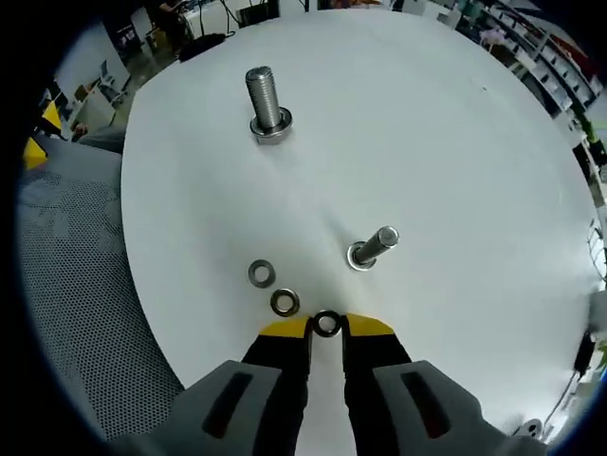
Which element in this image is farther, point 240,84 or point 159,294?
point 240,84

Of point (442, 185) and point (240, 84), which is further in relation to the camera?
point (240, 84)

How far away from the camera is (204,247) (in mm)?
138

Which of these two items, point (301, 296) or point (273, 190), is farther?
point (273, 190)

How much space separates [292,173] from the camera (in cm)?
15.4

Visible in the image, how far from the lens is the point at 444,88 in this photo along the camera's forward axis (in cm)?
20.0

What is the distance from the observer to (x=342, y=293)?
129 mm

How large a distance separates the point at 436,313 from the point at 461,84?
1.199 feet

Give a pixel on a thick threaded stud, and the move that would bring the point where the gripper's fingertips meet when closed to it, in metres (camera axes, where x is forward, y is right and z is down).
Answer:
(265, 103), offset (-0.004, -0.050, -0.147)

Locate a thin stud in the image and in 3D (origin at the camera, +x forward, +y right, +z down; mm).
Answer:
(372, 247), at (93, 26, 9)

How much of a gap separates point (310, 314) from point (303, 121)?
0.165m

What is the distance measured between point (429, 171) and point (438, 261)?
80 millimetres

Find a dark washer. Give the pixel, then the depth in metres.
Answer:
(327, 323), 0.123 metres

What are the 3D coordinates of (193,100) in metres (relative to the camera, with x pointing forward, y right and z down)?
(0.193, -0.170, -0.174)

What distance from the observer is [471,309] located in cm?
12.2

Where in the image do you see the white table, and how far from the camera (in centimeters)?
[455, 142], 16.8 centimeters

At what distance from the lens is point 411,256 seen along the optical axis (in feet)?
0.445

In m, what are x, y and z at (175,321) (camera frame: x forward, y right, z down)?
(0.121, -0.116, 0.077)

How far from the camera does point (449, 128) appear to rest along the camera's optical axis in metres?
0.174

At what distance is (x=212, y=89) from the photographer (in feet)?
0.643

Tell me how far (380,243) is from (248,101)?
207 millimetres
